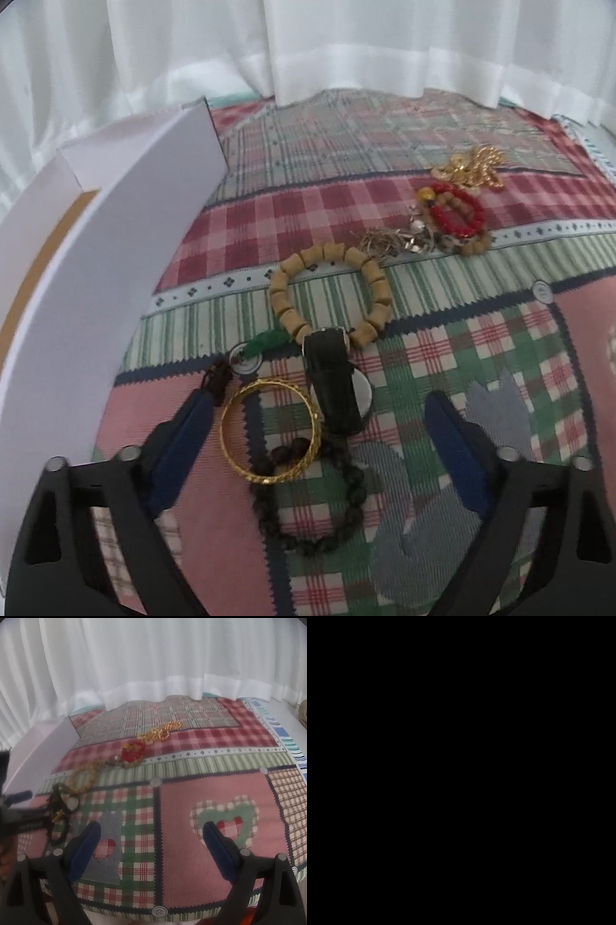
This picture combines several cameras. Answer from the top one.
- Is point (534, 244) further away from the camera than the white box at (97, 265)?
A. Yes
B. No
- A
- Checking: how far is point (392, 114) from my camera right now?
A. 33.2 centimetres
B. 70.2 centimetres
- A
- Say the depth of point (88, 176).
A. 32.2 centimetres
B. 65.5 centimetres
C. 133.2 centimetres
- A
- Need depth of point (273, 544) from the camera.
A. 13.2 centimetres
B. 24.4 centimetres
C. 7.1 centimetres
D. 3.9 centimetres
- A
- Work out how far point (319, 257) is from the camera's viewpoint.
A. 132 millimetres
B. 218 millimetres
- B
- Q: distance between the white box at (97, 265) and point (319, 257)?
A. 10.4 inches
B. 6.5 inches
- B
